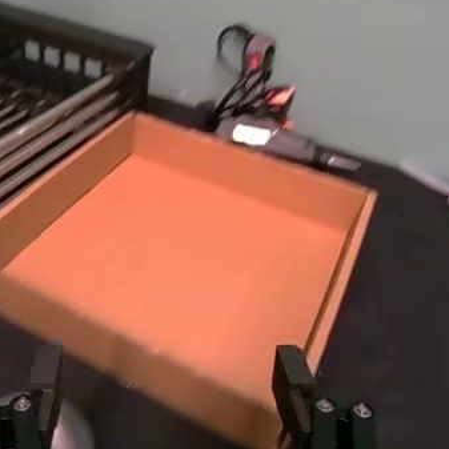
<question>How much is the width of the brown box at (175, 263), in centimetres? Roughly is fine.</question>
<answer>Roughly 20 centimetres.</answer>
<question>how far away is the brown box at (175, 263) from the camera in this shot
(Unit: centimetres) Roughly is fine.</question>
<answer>Roughly 35 centimetres.</answer>
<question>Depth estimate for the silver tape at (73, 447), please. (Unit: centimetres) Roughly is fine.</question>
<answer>Roughly 24 centimetres.</answer>
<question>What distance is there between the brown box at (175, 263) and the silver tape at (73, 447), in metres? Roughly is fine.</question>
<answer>Roughly 0.14 metres.</answer>
